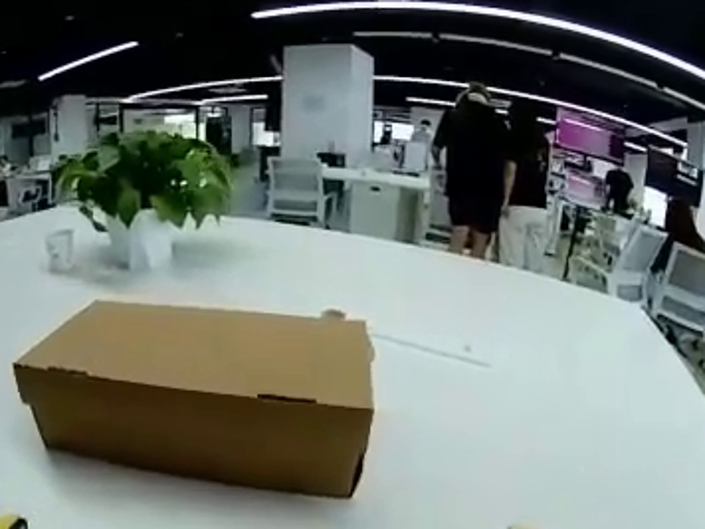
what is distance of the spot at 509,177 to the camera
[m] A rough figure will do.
2.6
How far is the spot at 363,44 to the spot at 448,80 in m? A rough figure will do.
1.4
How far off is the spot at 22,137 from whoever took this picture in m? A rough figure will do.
4.9
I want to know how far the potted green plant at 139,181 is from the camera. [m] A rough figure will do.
0.7
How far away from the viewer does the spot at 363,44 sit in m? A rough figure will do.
5.6
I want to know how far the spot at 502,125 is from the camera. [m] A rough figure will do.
2.6
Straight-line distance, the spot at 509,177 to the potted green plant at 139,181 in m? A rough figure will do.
2.5
